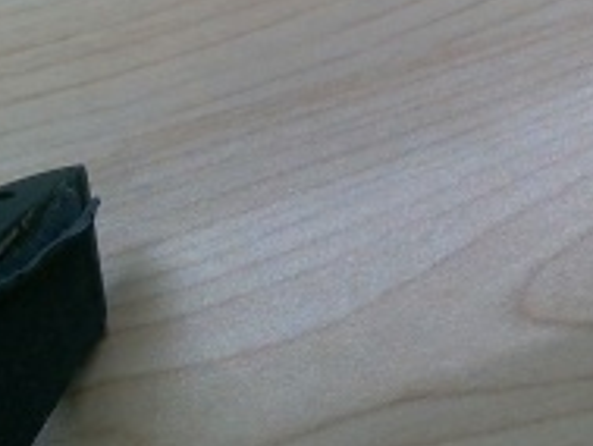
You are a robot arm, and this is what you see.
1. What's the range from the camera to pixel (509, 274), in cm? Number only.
10.0
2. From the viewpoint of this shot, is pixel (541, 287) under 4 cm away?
no
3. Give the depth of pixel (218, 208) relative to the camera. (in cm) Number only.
10.9
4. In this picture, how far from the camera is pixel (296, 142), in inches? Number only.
4.4
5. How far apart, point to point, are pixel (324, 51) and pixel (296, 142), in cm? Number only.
1.8
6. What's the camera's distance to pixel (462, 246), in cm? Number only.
10.2
